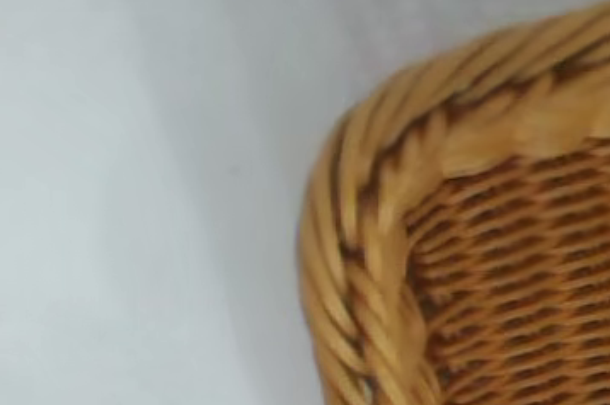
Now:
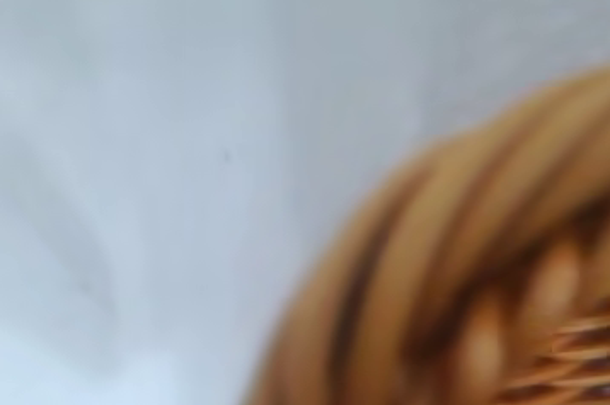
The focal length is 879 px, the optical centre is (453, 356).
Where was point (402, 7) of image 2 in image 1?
[330, 50]
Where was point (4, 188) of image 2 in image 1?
[104, 203]
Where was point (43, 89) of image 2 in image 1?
[120, 138]
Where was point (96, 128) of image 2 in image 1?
[155, 157]
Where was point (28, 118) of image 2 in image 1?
[113, 157]
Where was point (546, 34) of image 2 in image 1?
[423, 52]
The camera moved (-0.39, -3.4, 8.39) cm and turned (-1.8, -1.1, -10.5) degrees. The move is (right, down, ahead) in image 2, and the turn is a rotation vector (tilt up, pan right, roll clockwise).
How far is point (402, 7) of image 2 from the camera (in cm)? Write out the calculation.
In image 1: (330, 50)
Lens distortion: small
With the camera's turn undone = (330, 50) rotated by (1.8, 1.1, 10.5) degrees = (407, 3)
Parallax in x = 407 - 402 = 5 px, too small to triangulate
Depth ~ 14.5 cm
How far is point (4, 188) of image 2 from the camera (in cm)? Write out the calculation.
In image 1: (104, 203)
Lens distortion: small
With the camera's turn undone = (104, 203) rotated by (1.8, 1.1, 10.5) degrees = (157, 116)
Parallax in x = 157 - 4 = 153 px
Pixels from centre = 157 - 453 = -296 px
Depth = (focal length * move right - pixels from centre * move ahead) / parallax = (879 * (-0.39) - (-296) * 8.39) / 153 = (-342.81 - (-2483.44)) / 153 = 2140.63 / 153 = 14.0 cm
